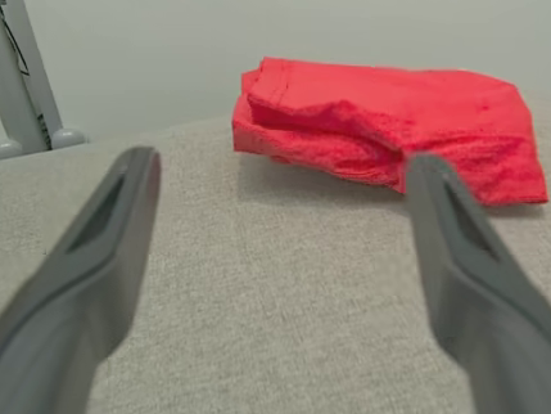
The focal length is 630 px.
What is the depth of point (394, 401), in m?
0.224
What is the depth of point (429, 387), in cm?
22.9
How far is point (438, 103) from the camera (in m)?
0.329
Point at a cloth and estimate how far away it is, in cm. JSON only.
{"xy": [335, 117], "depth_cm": 31.8}
